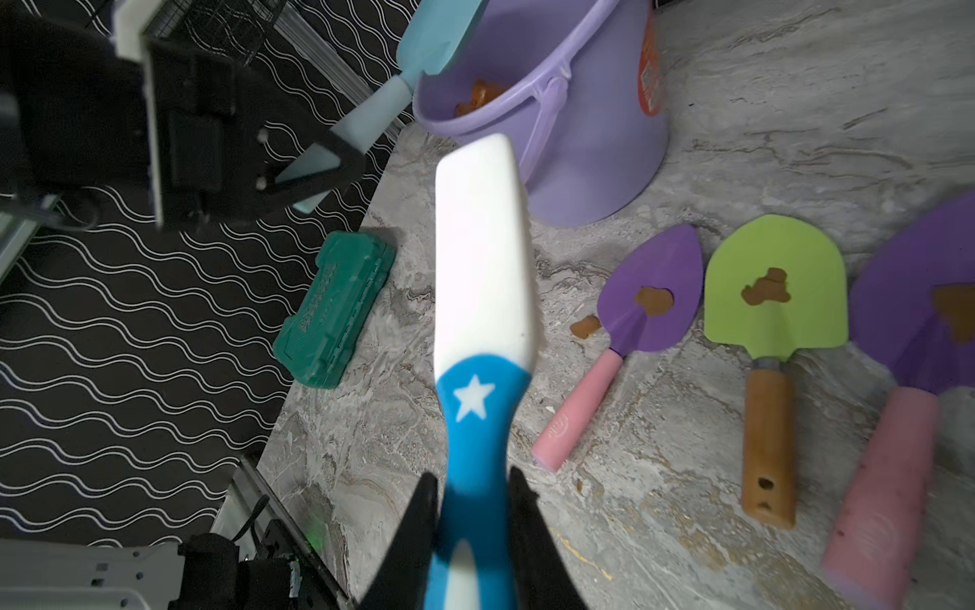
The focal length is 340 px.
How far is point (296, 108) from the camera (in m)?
0.172
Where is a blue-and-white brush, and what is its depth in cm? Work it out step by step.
Position in the image: (479, 253)
Edge pixels: (434, 371), (532, 374)
Span in the image = sqrt((532 - 434)^2 + (374 - 371)^2) = 98 px
Real span ≈ 3.0 cm
Distance = focal length * real span / span in the image = 340 * 3.0 / 98 = 10.4 cm
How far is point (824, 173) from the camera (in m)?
0.250
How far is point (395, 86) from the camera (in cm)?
22.1
